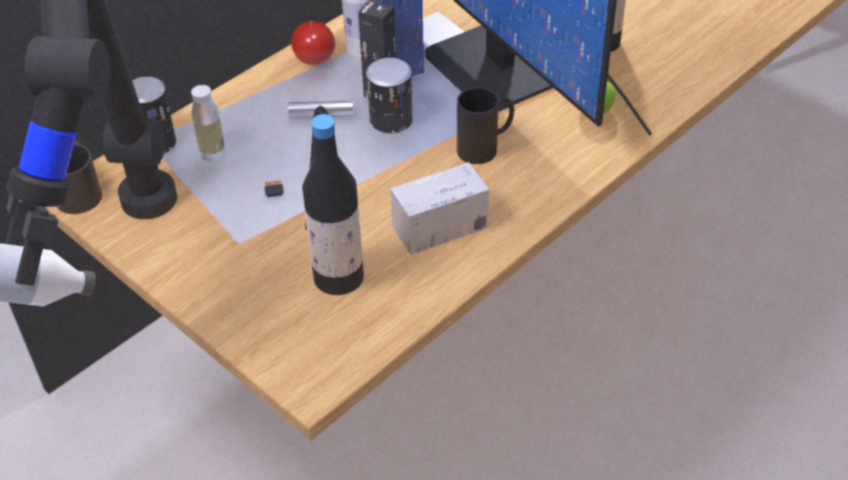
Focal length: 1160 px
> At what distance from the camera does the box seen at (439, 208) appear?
1.73 m
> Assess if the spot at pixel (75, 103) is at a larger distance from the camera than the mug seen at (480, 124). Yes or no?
no
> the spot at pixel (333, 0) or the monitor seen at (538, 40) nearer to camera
the monitor seen at (538, 40)
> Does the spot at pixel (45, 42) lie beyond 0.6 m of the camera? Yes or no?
yes
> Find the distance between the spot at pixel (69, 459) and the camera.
2.45 m
